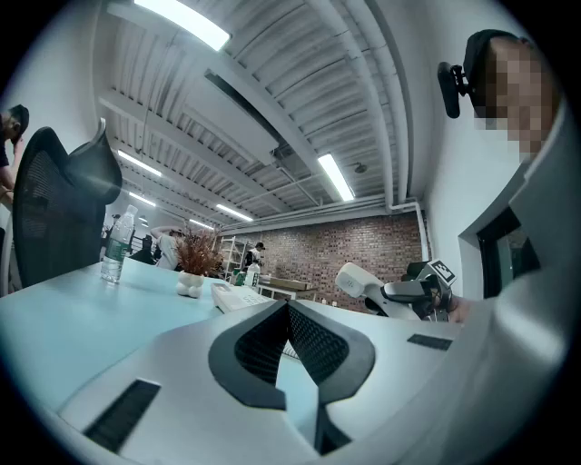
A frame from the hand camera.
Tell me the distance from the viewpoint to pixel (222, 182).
3.31 metres
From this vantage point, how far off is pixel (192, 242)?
0.40 metres
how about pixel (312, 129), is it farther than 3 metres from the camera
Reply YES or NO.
NO
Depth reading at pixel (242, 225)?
5.23 metres
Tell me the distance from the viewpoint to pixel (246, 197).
3.97 metres
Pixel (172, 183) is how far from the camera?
3.10 metres
